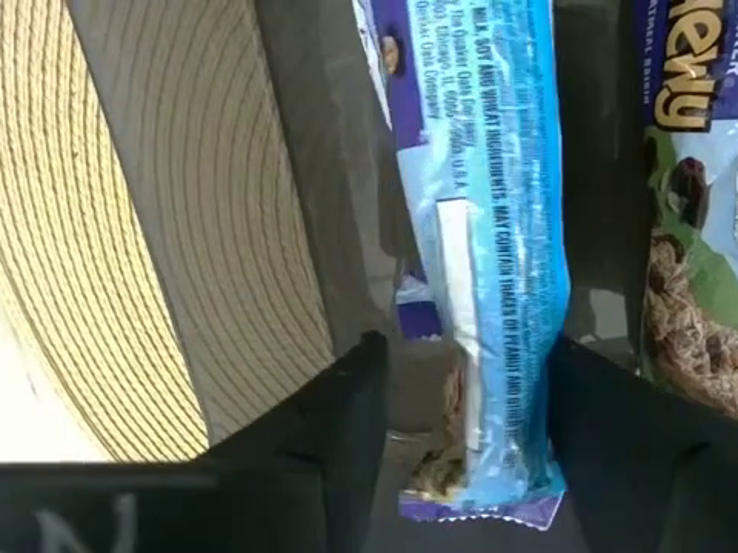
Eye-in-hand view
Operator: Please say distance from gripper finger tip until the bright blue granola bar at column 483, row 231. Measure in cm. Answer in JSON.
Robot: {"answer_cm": 3.5}
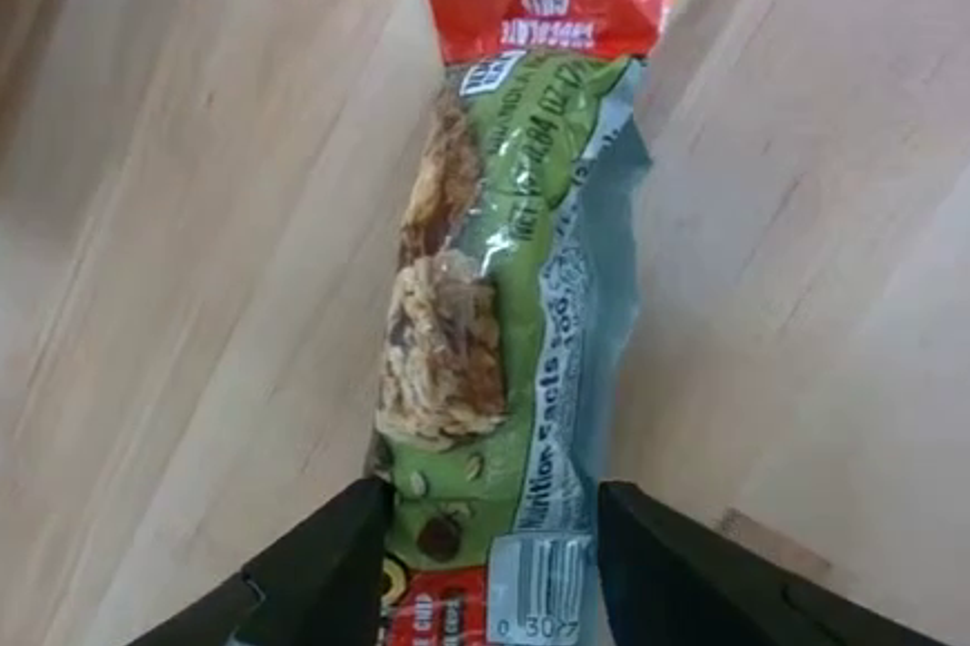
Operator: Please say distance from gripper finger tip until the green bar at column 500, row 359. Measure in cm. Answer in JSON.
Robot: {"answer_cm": 3.0}
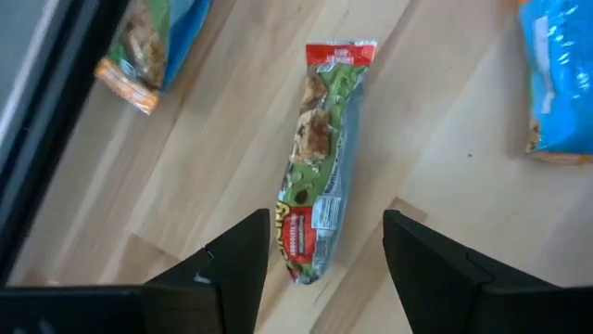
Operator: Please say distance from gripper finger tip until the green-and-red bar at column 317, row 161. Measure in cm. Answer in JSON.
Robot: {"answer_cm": 4.3}
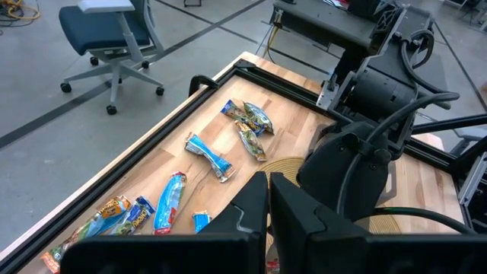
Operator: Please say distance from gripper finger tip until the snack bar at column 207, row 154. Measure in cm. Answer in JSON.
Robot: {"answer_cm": 42.3}
